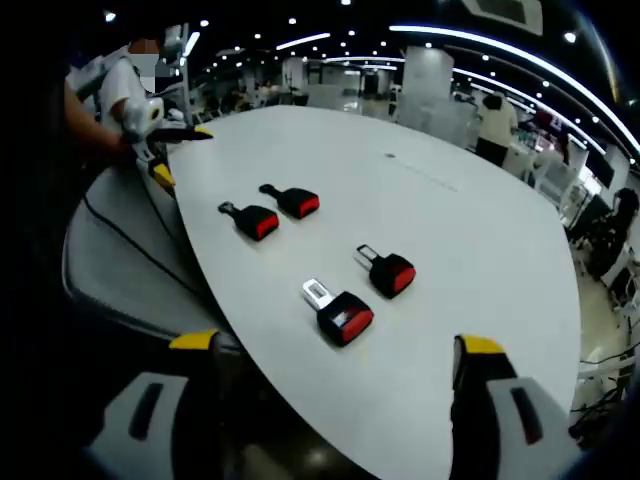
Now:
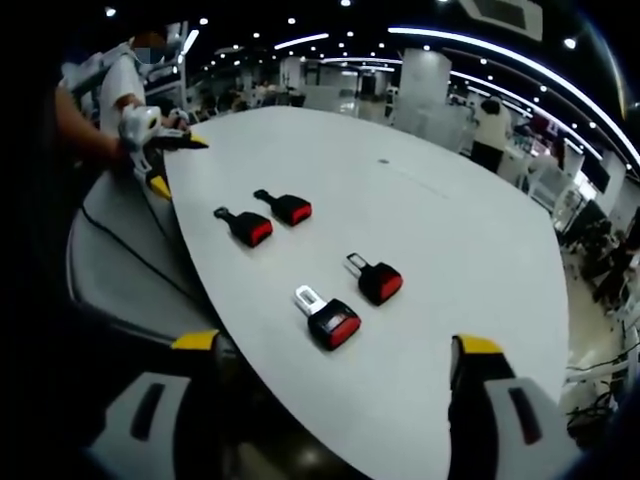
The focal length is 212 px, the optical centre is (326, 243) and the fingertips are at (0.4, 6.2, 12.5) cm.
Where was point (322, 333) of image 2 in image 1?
[333, 327]
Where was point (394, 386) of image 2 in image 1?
[409, 383]
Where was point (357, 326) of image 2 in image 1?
[369, 320]
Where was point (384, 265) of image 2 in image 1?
[396, 256]
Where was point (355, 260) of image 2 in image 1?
[365, 252]
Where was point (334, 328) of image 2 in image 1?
[345, 322]
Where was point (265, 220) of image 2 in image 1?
[271, 213]
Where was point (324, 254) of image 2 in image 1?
[332, 247]
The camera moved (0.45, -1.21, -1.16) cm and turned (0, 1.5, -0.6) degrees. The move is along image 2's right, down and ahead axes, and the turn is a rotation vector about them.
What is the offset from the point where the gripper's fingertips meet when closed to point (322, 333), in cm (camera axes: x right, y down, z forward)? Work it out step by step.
In image 1: (333, 327)
Lens distortion: small
Corrected for the turn = (333, 327) rotated by (0, -1.5, 0.6) degrees = (327, 327)
Shift in y = 327 - 333 = -6 px, too small to triangulate
Estimated depth ≈ 21.8 cm
Right of the camera ≈ -0.4 cm
Down from the camera ≈ 9.8 cm
From the fingertips = (right, down, depth) - fingertips = (-0.4, 9.8, 21.8) - (0.4, 6.2, 12.5) = (-0.8, 3.6, 9.3) cm
Would the fingertips close on that exact spot? no
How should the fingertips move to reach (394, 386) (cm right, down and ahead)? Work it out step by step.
In image 1: (409, 383)
Lens distortion: too large to triangulate
Estimated depth ≈ 19.2 cm
Right of the camera ≈ 7.8 cm
Down from the camera ≈ 16.3 cm
From the fingertips = (right, down, depth) - fingertips = (7.8, 16.3, 19.2) - (0.4, 6.2, 12.5) = (7.4, 10.1, 6.7) cm
Would the fingertips close on that exact spot? no
